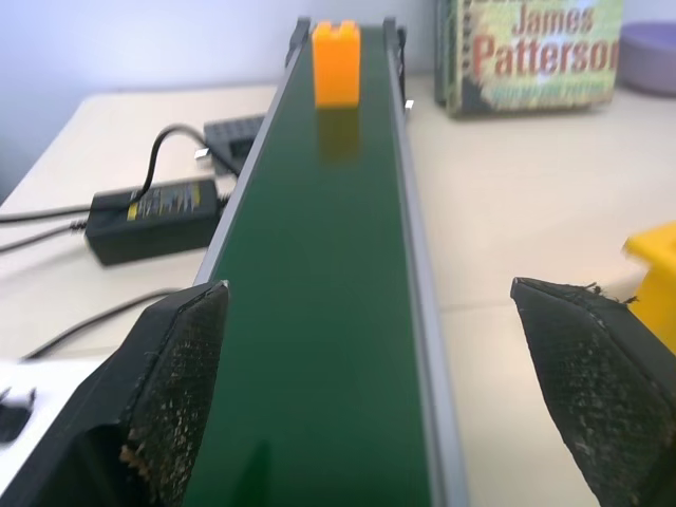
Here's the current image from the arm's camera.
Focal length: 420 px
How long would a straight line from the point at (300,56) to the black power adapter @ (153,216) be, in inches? 9.3
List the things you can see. There is a green conveyor belt, an orange block, a black power adapter with cables, a James Patterson book, a purple round object, a yellow object and two dark gripper fingers.
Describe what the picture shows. A gripper's two dark fingers straddle a green conveyor belt on a pale table, with a small block at the belt's far end and various items around it.
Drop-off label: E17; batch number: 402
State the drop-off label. E17
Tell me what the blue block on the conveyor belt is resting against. The block is orange, not blue, and isn't visibly resting against anything.
